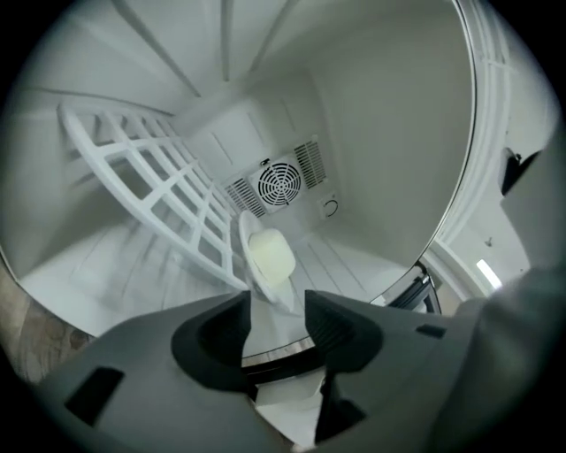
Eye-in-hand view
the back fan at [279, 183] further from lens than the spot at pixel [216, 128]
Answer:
Yes.
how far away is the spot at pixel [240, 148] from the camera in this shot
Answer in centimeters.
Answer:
Estimated at 18.2cm.
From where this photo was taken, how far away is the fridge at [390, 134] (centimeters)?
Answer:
Roughly 11.5cm.
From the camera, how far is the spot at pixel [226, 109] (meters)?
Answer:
I'd estimate 0.142m.
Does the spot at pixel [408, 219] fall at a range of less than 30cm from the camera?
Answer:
Yes.
